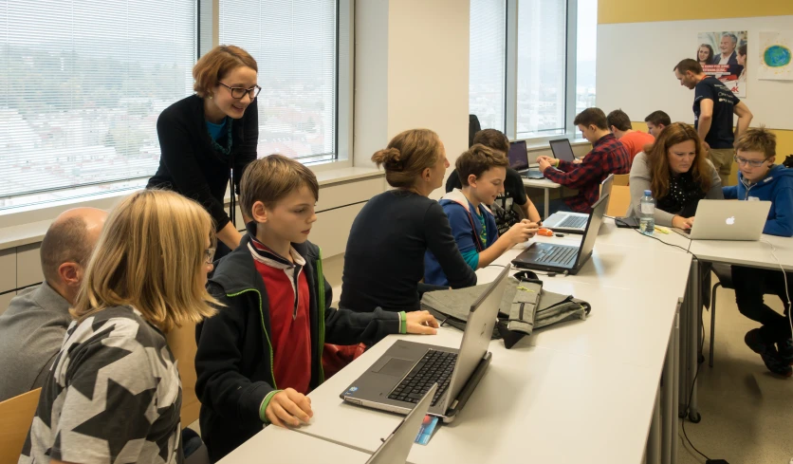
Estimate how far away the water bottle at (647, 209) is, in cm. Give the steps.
Opposite edges: (648, 189), (647, 234)
Physical span: about 24.0 cm
Span in the image = sqrt((648 - 647)^2 + (234 - 189)^2) = 45 px
Focal length: about 670 px
Distance = focal length * physical span / span in the image = 670 * 24.0 / 45 = 357.3 cm
